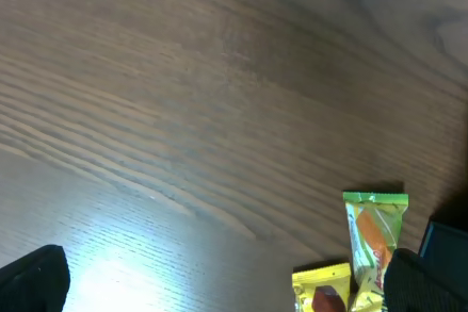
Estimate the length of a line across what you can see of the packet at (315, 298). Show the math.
Physical span ~ 4.5 cm
Opposite edges: (296, 298), (348, 298)
Span in pixels = 348 - 296 = 52 px
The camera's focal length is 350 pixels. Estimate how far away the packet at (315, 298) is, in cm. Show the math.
Depth = focal length * physical span / span in pixels = 350 * 4.5 / 52 = 30.3 cm
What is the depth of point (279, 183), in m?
0.33
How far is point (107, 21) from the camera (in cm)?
31.9
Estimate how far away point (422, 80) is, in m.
0.33
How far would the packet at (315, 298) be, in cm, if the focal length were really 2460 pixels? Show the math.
Depth = focal length * physical span / span in pixels = 2460 * 4.5 / 52 = 212.9 cm
